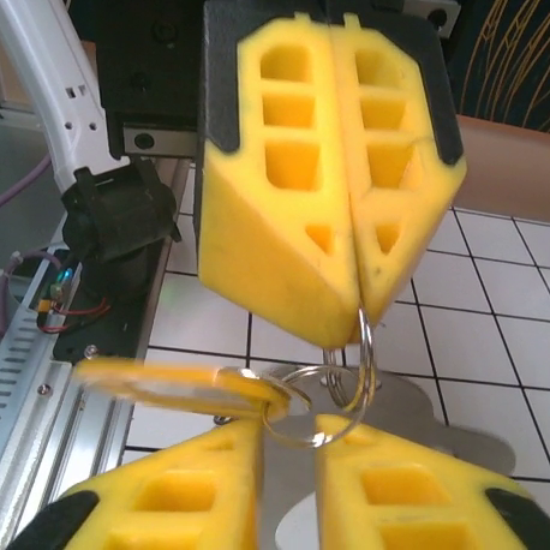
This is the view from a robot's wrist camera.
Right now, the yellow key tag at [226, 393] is 1.1 in from the gripper tips.
